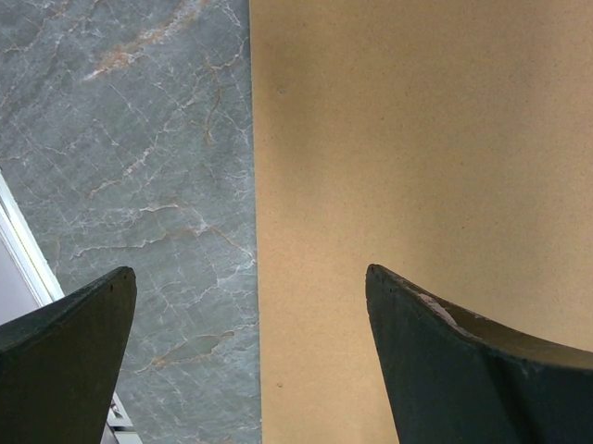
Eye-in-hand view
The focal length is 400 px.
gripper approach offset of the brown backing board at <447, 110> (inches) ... 2.9
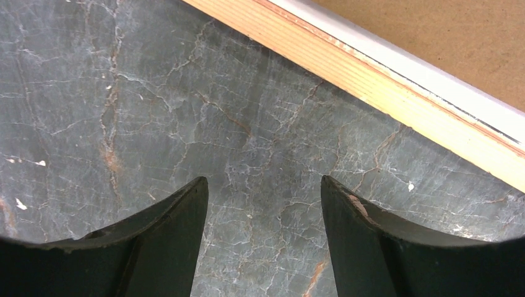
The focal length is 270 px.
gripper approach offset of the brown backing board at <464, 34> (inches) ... 1.6
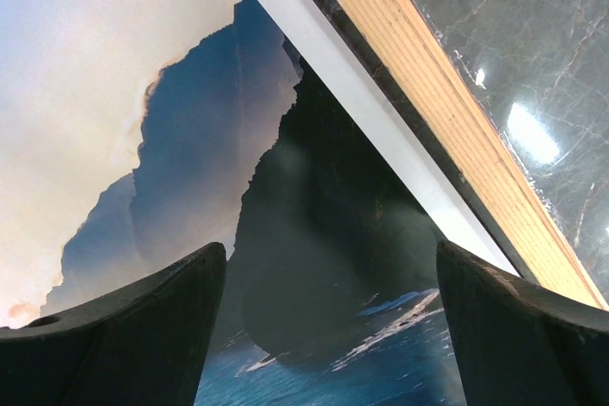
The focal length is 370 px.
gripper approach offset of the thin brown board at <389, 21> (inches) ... 2.3
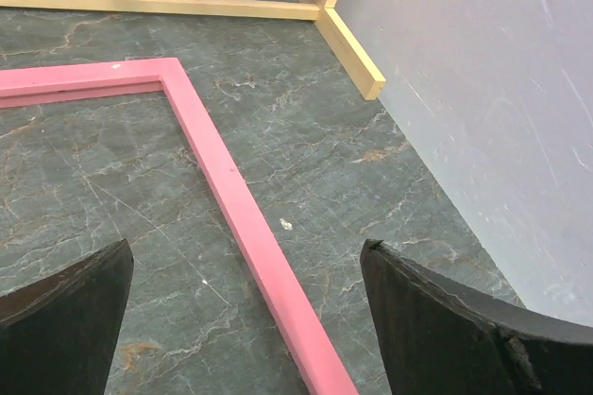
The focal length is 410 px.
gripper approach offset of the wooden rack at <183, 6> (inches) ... 12.7
